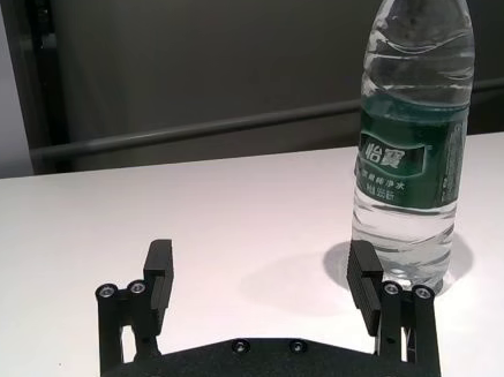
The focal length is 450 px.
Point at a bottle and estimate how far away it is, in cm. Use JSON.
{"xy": [419, 59], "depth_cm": 23.6}
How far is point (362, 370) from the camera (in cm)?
10.0
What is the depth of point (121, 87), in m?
0.844
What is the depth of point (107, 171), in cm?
48.5
